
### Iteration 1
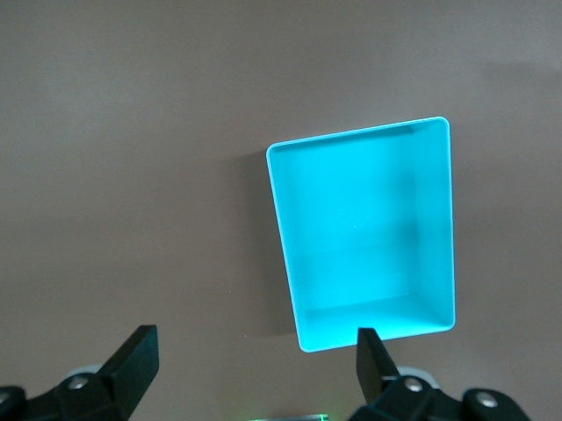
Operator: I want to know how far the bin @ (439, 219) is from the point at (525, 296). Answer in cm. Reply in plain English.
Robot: Roughly 28.9 cm in a straight line.
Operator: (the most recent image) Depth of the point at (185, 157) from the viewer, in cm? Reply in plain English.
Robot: Depth: 53.9 cm.
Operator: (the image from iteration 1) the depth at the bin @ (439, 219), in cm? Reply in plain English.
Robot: 48.9 cm or so.

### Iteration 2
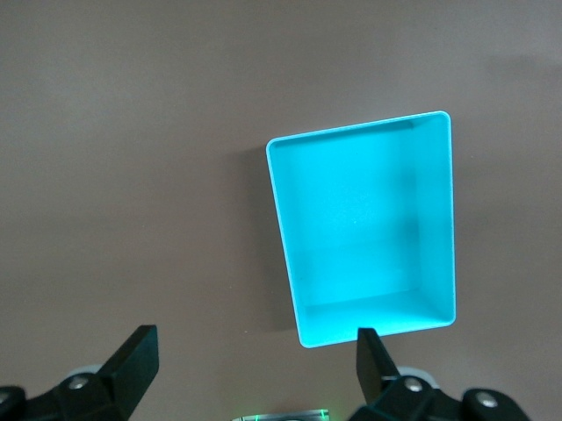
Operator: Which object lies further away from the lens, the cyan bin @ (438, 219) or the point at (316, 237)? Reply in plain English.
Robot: Looks like the point at (316, 237).
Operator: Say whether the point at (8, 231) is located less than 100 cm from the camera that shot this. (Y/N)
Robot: Y
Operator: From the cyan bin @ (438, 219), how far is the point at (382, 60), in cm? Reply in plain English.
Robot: 25.2 cm or so.
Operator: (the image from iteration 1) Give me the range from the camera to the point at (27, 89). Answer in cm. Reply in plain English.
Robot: It's roughly 50.8 cm from the lens.
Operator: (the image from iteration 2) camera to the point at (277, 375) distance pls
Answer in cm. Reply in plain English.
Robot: It's about 65.1 cm away.

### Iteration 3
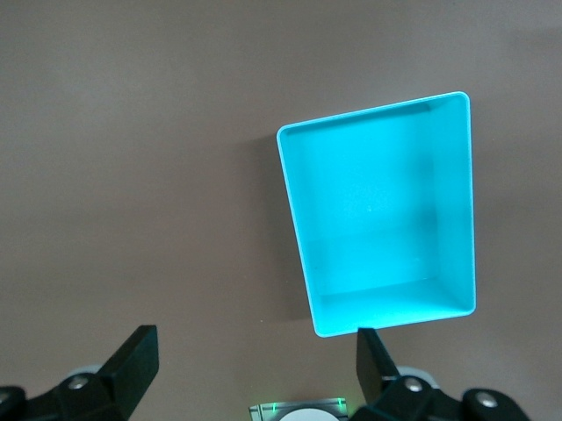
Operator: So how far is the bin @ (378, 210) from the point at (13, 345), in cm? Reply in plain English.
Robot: 73.3 cm or so.
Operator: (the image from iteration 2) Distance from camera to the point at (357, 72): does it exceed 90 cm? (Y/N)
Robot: N
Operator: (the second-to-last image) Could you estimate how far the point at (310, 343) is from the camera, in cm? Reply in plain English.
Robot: Maybe 51.5 cm.
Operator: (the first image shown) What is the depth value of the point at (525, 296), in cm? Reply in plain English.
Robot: 61.6 cm from the camera.
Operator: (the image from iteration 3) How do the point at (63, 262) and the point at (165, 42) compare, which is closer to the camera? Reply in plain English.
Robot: That would be the point at (165, 42).
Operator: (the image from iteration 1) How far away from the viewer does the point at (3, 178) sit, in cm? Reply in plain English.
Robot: About 54.0 cm.
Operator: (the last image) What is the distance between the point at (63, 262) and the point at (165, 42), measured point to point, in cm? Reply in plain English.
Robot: My estimate is 41.7 cm.
